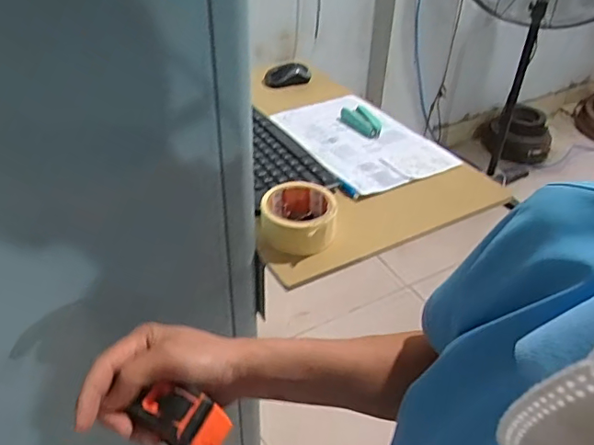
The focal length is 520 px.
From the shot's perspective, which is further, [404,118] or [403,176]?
[404,118]

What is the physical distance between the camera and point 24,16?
0.375 m

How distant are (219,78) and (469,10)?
2238mm

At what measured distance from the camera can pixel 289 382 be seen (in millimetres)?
475

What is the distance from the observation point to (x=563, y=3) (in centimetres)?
228.9

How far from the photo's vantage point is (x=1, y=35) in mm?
369

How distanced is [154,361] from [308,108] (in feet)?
2.237

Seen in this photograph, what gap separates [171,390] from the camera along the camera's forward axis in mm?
425

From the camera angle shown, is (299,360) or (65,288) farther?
(65,288)

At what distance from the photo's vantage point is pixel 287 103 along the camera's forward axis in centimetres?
111.7

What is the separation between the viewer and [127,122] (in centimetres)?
46.7

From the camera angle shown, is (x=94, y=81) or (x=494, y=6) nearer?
(x=94, y=81)

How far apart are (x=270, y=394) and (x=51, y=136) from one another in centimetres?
29.6

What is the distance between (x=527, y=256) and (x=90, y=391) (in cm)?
32.4

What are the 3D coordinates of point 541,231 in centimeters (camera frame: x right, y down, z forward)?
(14.3, 0.5, 30.7)

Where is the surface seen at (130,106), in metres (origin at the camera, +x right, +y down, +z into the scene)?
(-0.146, -0.102, 0.459)

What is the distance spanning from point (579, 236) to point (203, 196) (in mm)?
380

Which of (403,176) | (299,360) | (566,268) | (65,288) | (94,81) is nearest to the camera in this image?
(566,268)

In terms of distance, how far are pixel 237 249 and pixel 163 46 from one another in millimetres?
270

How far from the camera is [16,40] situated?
37.7 centimetres

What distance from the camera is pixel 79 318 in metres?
0.563

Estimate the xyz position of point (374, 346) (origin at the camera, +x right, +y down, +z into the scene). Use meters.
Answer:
(0.076, 0.121, 0.512)

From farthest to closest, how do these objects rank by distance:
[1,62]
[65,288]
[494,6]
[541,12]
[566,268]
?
[494,6] > [541,12] > [65,288] > [1,62] > [566,268]
